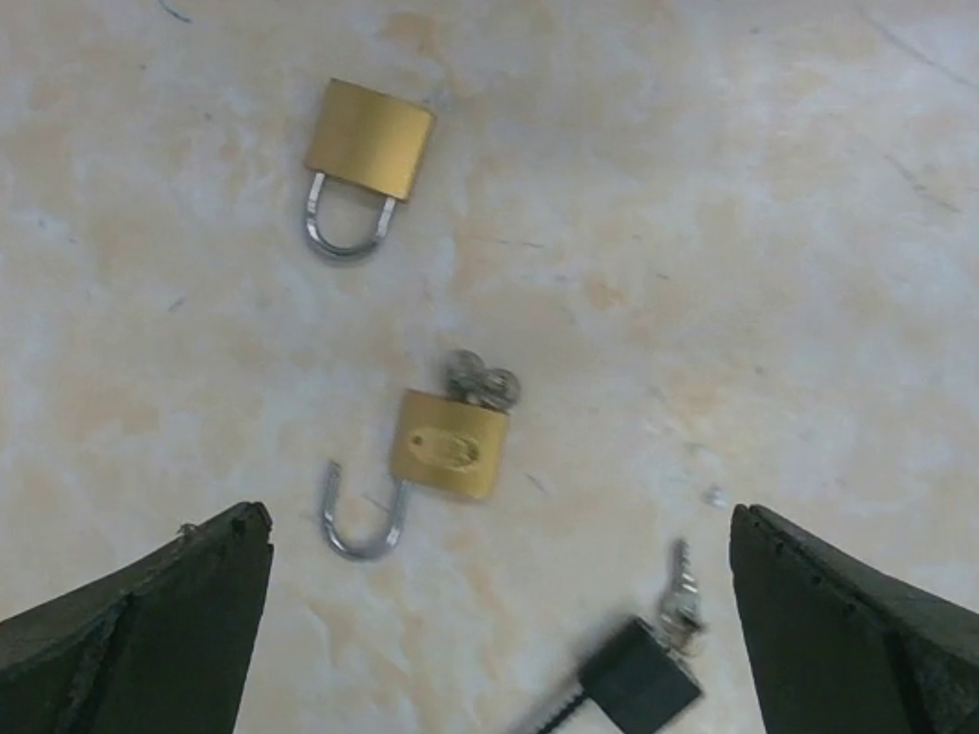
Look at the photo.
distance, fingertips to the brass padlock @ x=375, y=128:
171 millimetres.
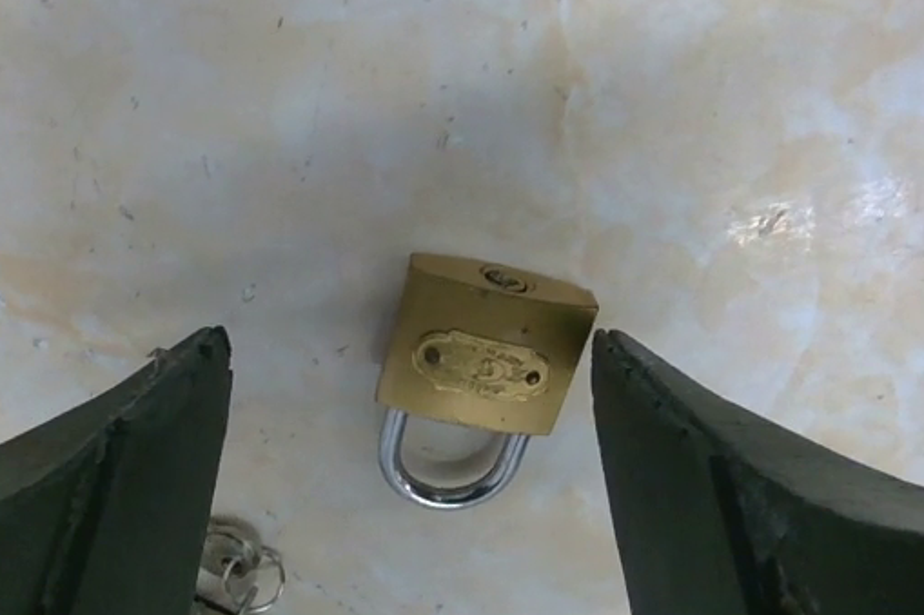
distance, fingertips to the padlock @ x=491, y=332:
16 millimetres.
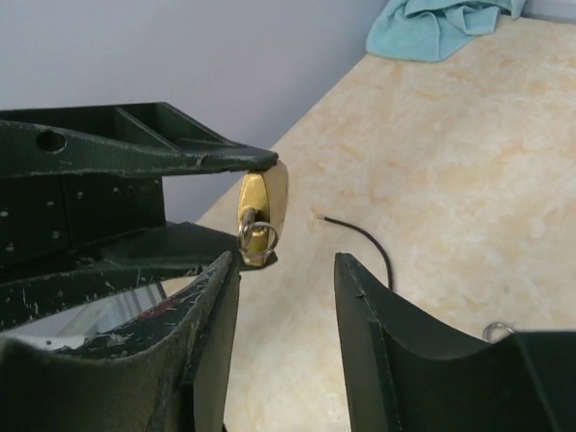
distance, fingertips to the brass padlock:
28 millimetres.
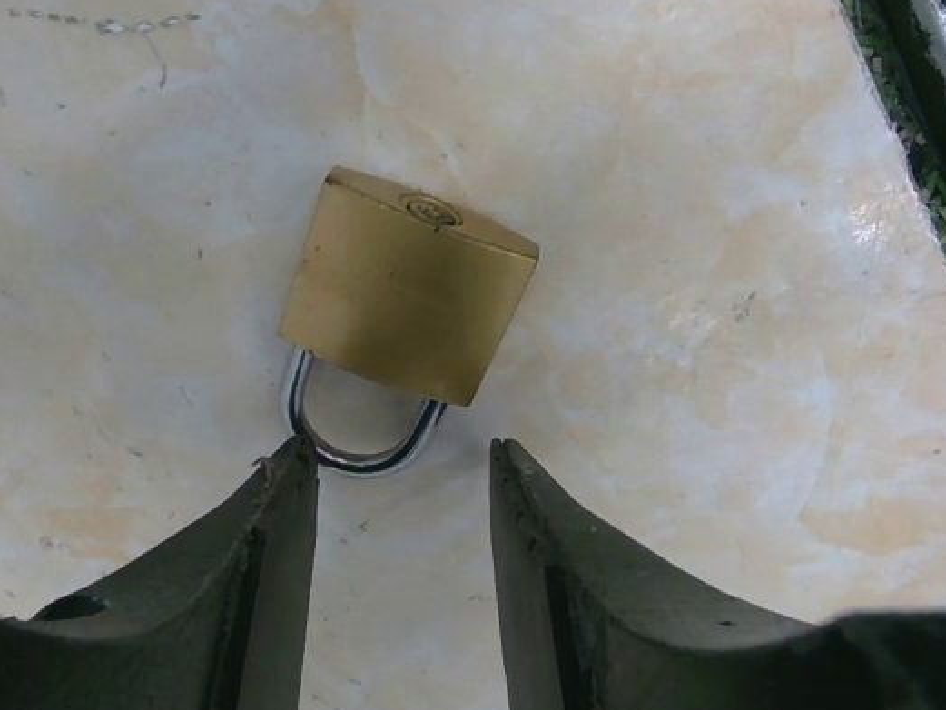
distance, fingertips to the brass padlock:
41 millimetres.
